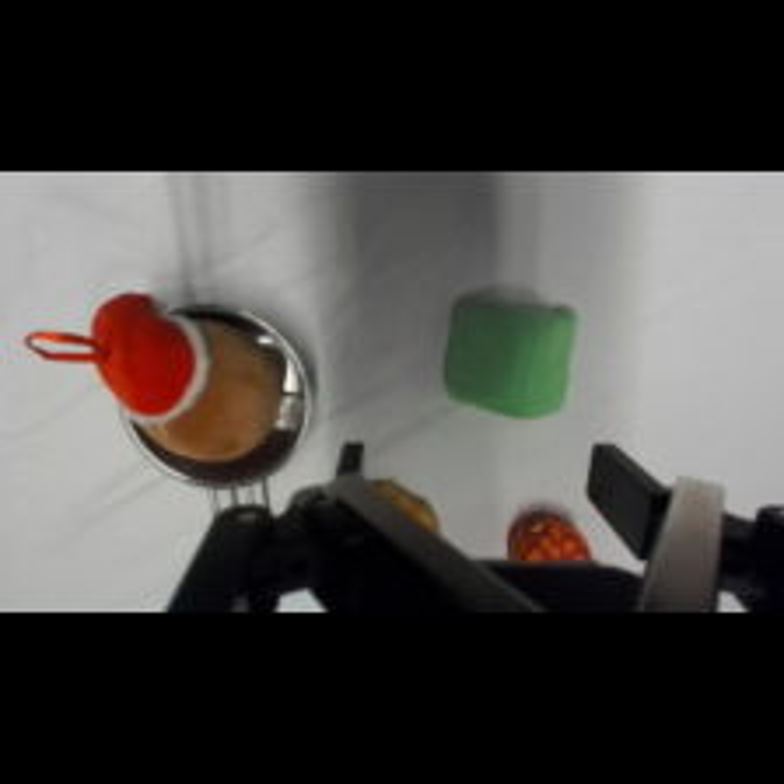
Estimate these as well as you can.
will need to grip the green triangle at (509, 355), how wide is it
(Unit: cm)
Somewhere near 9.3 centimetres.

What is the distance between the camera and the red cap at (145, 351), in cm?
The camera is 23.0 centimetres from the red cap at (145, 351).

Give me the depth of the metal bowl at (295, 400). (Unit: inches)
Close to 12.8 inches.

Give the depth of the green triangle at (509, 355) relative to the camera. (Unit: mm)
It's 301 millimetres away.

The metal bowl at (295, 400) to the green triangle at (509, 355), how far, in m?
It's about 0.162 metres.

